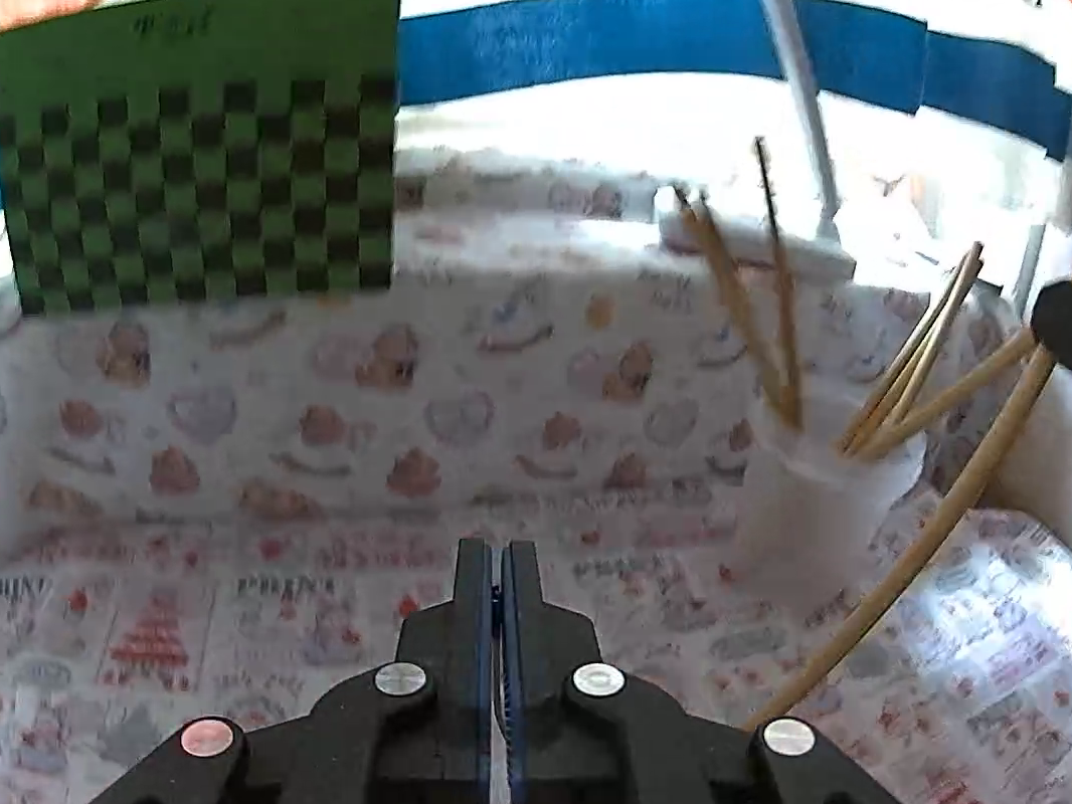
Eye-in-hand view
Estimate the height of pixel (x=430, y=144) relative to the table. It's 191 mm up.
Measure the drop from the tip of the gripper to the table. The tips are 139 mm up.
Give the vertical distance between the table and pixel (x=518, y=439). It's 46 mm up.
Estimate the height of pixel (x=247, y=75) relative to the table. Its height is 236 mm.
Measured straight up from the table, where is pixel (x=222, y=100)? It's 227 mm up.
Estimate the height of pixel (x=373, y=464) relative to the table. Its height is 36 mm.
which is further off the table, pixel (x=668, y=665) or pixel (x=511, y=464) Pixel (x=511, y=464) is higher.
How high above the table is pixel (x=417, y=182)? It's 167 mm up.
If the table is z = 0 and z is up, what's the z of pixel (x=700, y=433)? Its height is 39 mm.
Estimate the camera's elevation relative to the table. It's 233 mm up.
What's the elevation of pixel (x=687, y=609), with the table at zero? Its height is 0 mm.
